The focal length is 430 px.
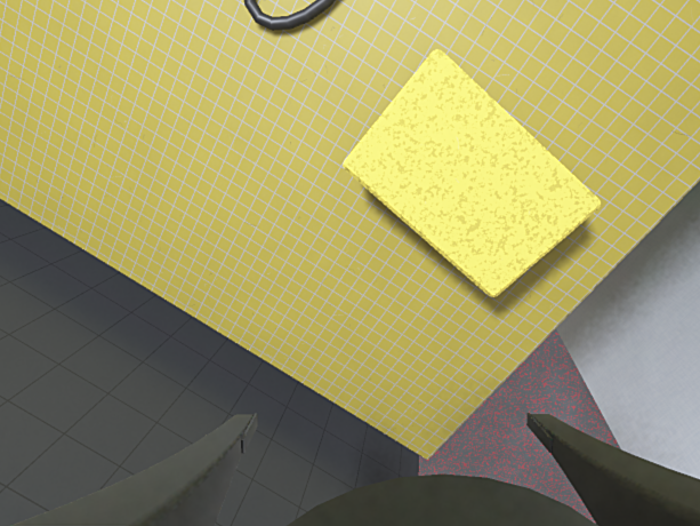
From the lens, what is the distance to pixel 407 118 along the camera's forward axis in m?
0.18

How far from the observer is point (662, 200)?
20.7 centimetres

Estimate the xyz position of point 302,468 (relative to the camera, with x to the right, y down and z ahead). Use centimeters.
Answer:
(-2.9, 12.6, 26.4)

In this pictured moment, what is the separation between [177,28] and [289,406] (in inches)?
9.32

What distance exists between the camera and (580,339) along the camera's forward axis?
2.205 feet

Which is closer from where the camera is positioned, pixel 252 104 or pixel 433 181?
pixel 433 181

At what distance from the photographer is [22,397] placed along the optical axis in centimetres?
21.1

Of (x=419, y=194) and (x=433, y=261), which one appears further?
(x=433, y=261)

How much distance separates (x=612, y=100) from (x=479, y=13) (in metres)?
0.07

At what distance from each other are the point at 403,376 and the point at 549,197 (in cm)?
14.0

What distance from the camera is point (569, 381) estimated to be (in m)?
1.21

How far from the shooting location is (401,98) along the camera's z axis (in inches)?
6.98

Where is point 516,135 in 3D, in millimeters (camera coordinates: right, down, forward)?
(68, -52, 175)

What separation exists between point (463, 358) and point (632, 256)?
565 mm

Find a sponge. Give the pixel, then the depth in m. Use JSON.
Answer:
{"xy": [468, 176], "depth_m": 0.183}

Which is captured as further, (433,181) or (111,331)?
(111,331)

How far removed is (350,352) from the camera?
268 millimetres

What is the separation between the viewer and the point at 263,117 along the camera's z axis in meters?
0.23
